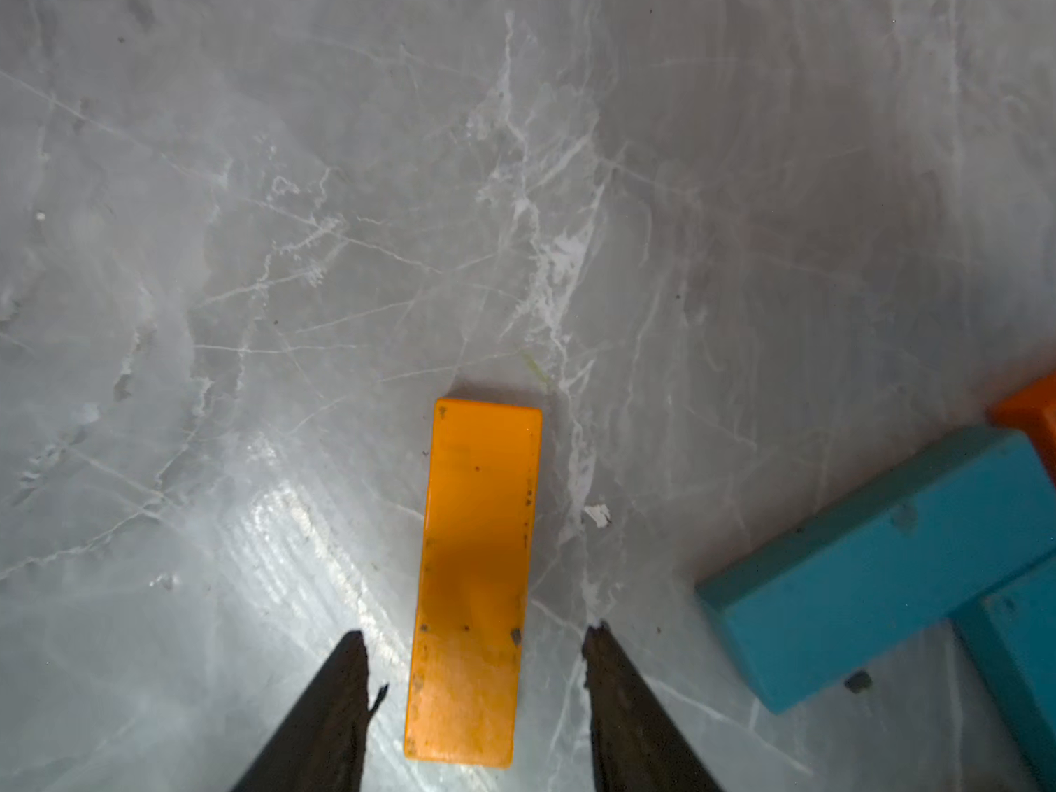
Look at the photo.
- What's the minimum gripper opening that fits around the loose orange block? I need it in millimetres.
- 28 mm
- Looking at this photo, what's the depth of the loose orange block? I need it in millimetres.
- 122 mm
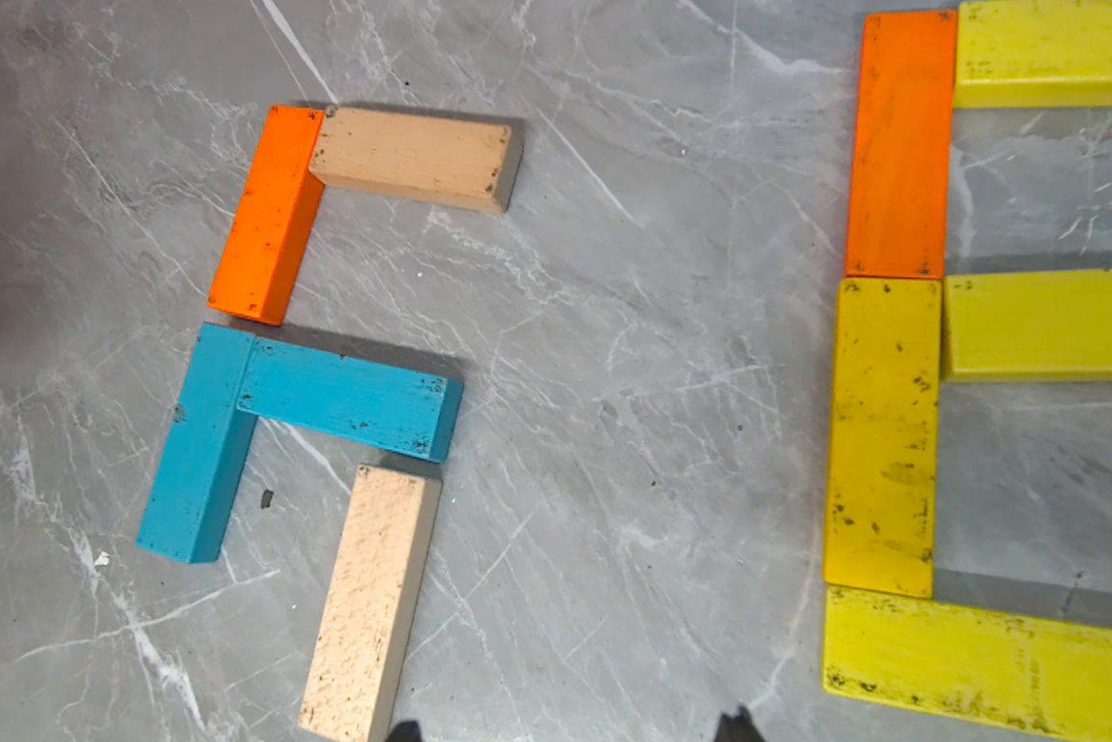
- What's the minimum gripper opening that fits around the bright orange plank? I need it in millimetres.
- 32 mm
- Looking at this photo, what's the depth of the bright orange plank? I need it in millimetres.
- 279 mm
